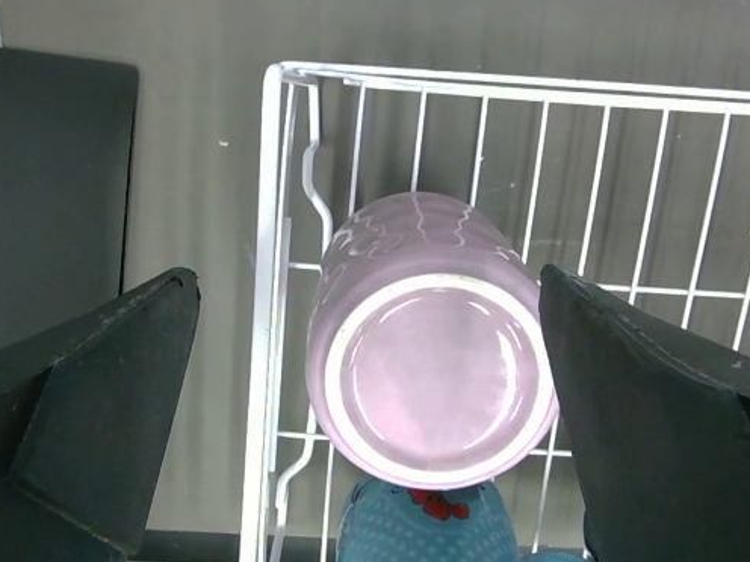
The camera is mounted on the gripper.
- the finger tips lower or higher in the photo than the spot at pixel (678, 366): higher
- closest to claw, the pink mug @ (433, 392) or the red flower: the pink mug
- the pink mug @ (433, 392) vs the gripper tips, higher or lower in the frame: lower
